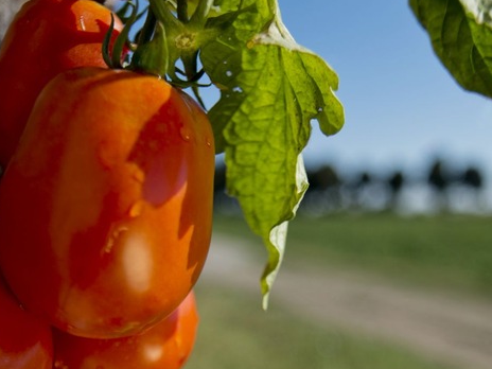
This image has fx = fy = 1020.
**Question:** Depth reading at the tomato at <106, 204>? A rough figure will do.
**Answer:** 9 in

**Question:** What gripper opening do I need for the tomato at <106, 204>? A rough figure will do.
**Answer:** 2 in

